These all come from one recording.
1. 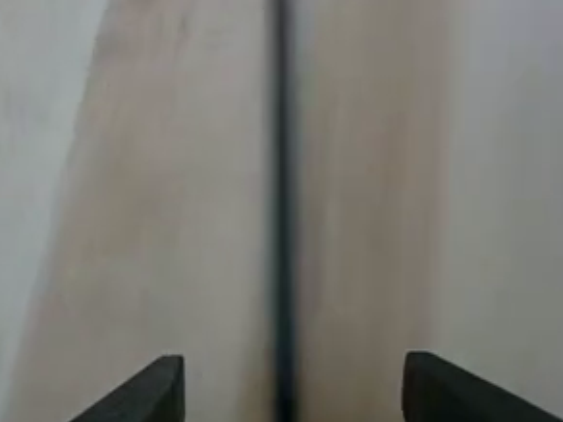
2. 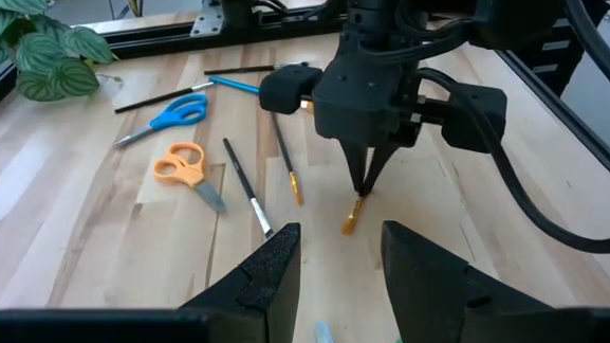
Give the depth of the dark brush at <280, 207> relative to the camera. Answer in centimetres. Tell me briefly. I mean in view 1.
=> It's about 12.9cm away.
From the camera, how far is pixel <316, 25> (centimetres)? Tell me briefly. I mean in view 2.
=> 55.2cm from the camera.
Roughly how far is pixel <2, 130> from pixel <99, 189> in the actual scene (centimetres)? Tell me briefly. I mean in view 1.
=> Straight line: 2.4cm.
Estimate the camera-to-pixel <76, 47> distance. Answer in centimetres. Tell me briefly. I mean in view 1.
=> Maybe 13.5cm.
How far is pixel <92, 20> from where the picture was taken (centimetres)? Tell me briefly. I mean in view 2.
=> It's about 297.6cm away.
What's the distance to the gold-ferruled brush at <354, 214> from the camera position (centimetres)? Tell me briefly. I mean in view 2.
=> Depth: 30.1cm.
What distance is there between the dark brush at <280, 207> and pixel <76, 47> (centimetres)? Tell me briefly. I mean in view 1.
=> 5.6cm
